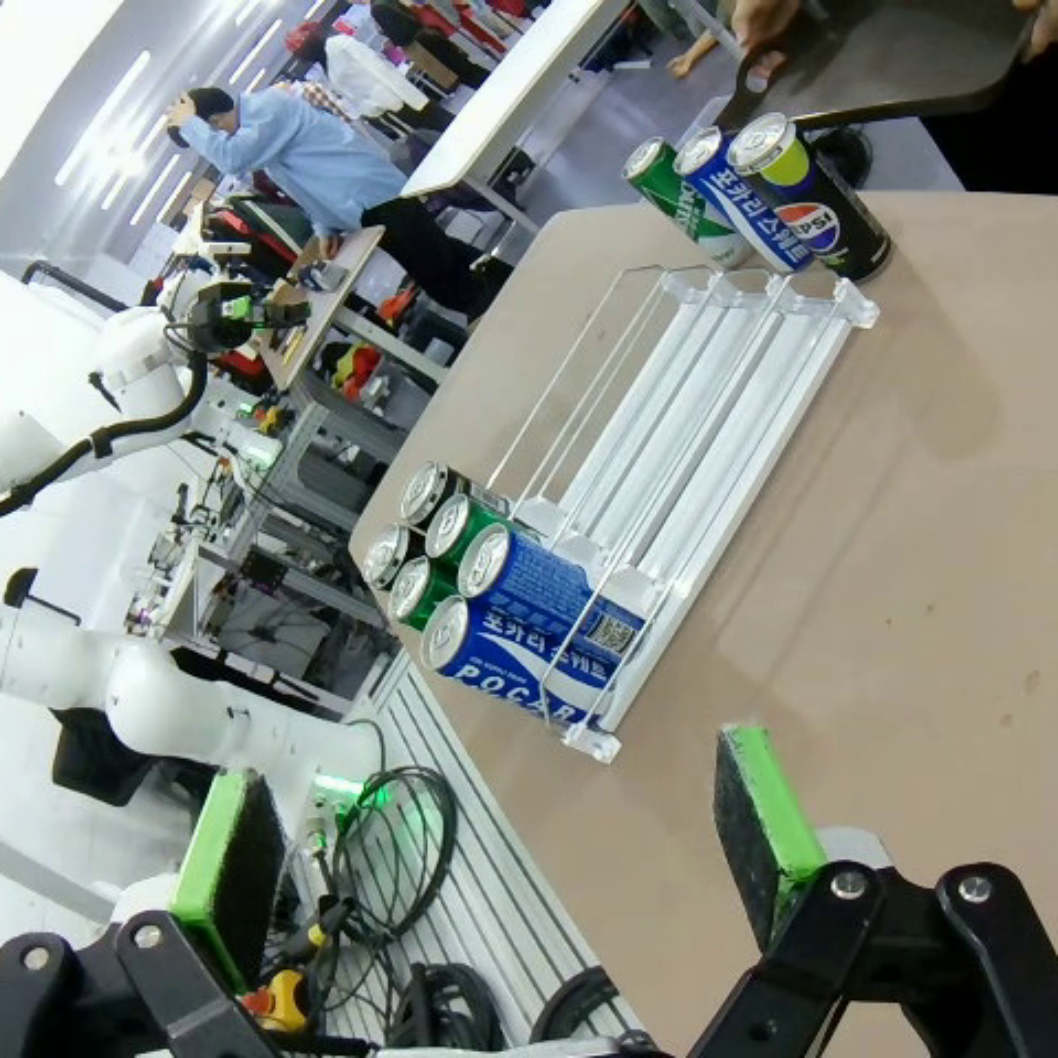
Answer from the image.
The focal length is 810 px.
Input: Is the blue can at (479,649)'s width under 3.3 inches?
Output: Yes.
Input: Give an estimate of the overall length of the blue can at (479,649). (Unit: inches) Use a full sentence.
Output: The span of the blue can at (479,649) along its longest direction is 4.9 inches.
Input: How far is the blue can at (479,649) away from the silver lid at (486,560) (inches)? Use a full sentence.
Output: Measured in 3D, the distance from the blue can at (479,649) to the silver lid at (486,560) is 2.2 inches.
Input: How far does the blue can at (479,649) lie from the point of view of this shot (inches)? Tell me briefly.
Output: The blue can at (479,649) sits 19.7 inches from the camera.
